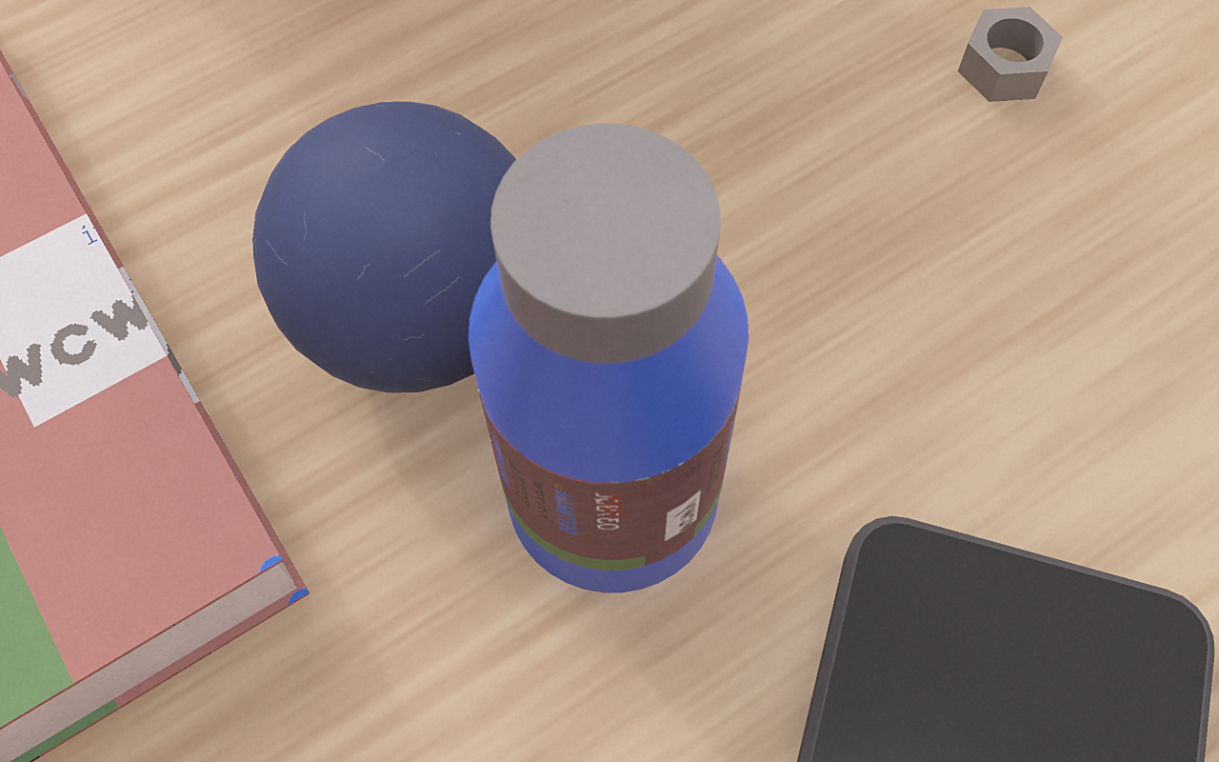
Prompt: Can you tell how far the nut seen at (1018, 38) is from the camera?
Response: ~11.7 inches

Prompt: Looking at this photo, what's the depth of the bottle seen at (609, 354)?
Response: ~6.5 inches

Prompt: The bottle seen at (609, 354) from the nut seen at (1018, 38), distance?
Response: ~7.1 inches

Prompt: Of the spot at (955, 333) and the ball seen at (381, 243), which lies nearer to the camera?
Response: the ball seen at (381, 243)

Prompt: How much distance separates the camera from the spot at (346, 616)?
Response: ~9.5 inches

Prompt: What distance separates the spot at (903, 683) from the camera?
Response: ~9.0 inches

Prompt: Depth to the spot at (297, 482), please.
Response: ~10.0 inches

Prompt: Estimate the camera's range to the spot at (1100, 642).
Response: ~9.1 inches

